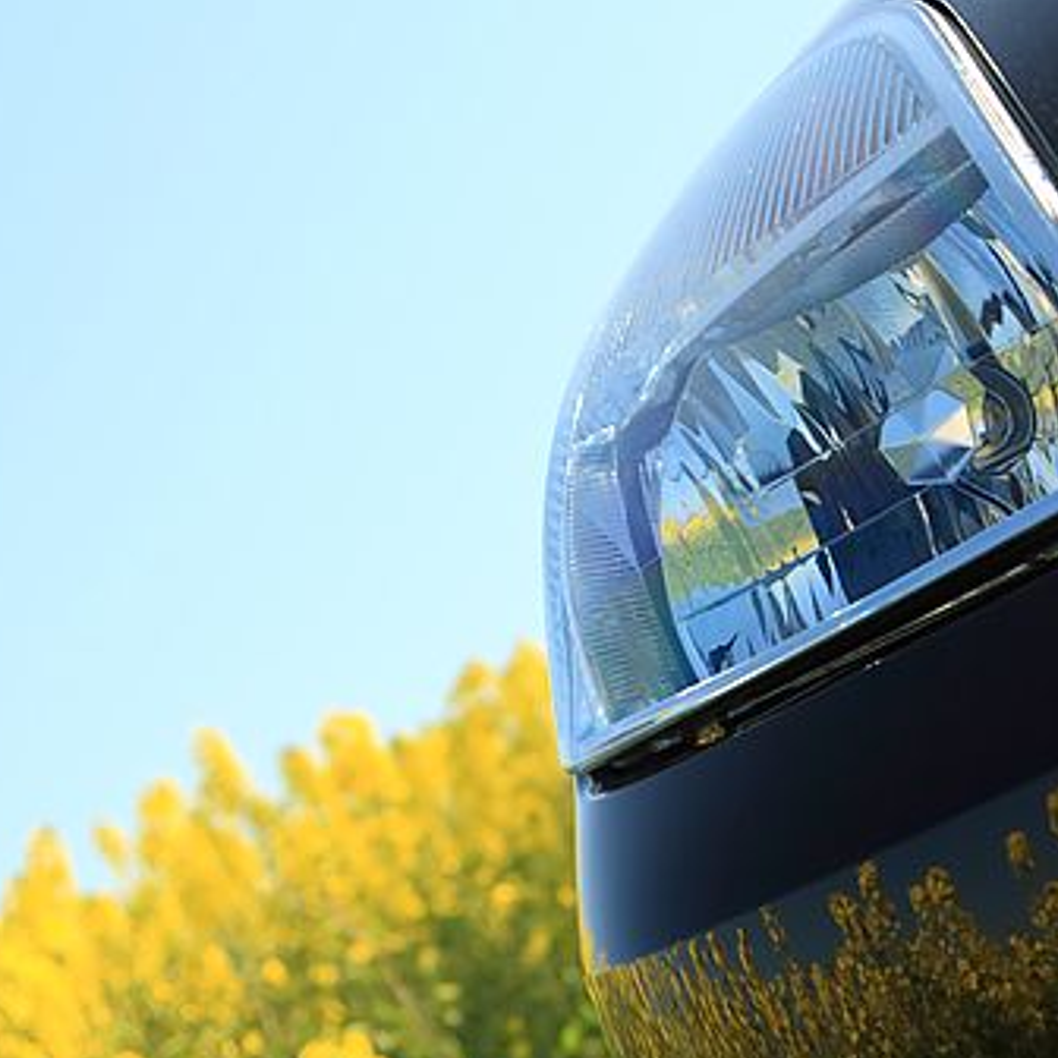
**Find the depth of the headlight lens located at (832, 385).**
1.61 meters.

